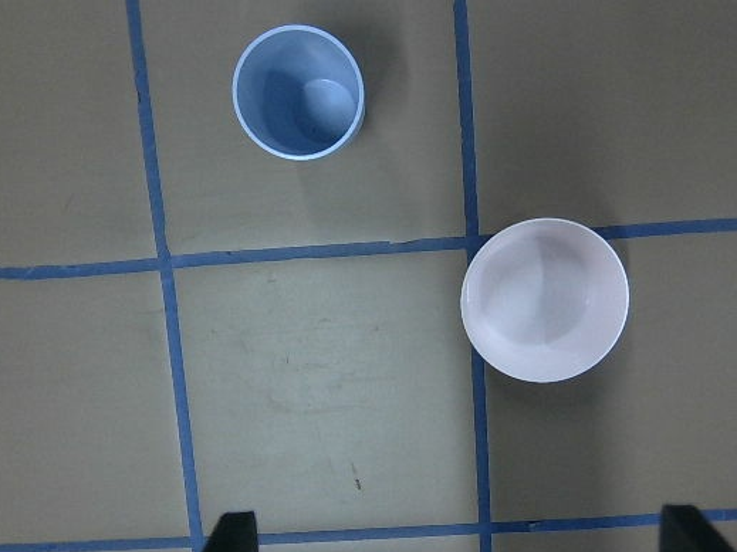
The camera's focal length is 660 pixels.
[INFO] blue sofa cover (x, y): can't see any blue sofa cover
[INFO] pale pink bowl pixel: (544,298)
